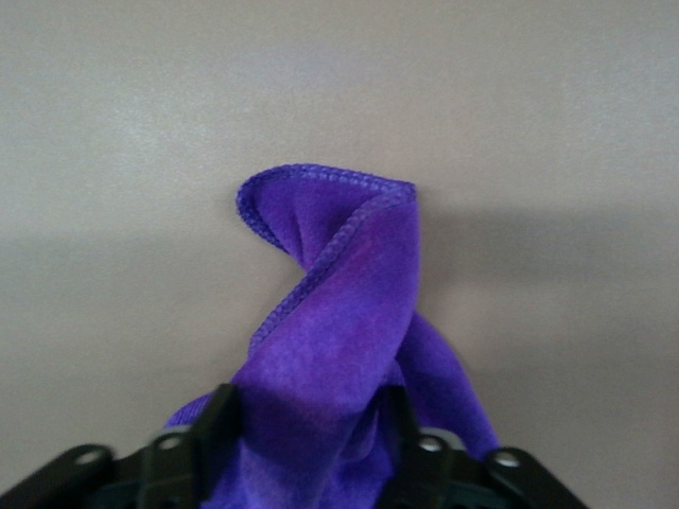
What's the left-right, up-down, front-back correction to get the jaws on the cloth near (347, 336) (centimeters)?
Right 1.2cm, then up 3.8cm, then back 2.8cm.
